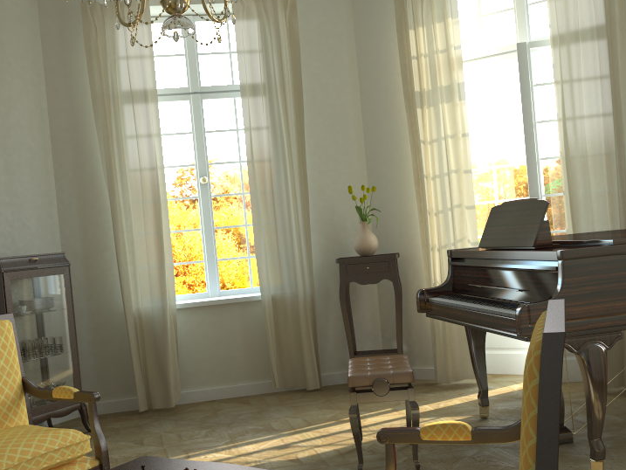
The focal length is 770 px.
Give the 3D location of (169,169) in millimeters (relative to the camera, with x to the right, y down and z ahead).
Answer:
(-1282, -589, 6912)

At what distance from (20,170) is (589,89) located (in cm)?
440

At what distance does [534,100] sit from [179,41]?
3.12 m

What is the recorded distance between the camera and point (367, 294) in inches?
273

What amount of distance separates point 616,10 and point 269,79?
2.73 meters

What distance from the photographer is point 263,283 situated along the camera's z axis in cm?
655

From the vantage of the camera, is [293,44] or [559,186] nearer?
[559,186]

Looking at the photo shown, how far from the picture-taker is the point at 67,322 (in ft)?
18.8

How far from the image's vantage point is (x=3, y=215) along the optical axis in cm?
597

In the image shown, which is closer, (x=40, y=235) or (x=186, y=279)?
(x=40, y=235)

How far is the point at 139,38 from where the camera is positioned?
6365 millimetres

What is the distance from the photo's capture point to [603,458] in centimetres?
389

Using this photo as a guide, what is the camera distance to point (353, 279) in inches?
255

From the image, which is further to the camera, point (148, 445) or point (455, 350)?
point (455, 350)

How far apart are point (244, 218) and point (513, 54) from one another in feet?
8.86

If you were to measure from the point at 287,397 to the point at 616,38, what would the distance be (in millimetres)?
3742

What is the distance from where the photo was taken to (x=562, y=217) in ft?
20.2

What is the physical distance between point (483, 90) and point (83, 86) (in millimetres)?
3377

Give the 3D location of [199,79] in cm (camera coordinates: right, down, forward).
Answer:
(-102, -140, 696)

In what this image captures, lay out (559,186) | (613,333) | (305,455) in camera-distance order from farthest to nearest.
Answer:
1. (559,186)
2. (305,455)
3. (613,333)

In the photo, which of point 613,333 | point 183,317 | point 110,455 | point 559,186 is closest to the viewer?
point 613,333

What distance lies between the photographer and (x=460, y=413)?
543cm

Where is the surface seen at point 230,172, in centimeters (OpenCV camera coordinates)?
(-75, -57, 702)
